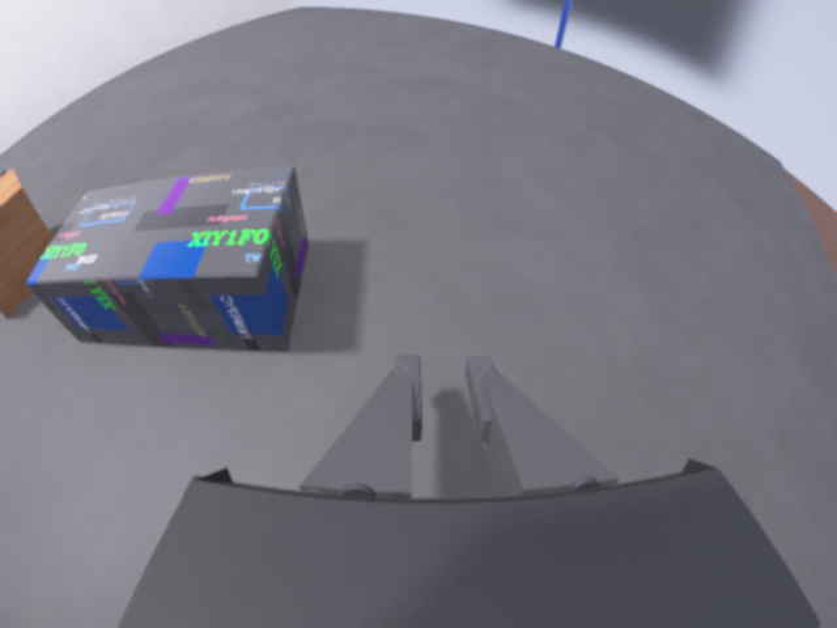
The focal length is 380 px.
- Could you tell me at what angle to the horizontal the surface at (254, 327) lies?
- Approx. 90°.
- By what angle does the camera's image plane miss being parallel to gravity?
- Approx. 54°.
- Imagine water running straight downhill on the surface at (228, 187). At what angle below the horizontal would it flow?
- Approx. 0°.
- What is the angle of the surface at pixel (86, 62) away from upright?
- Approx. 0°.
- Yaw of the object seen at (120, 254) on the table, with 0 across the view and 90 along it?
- Approx. 2°.
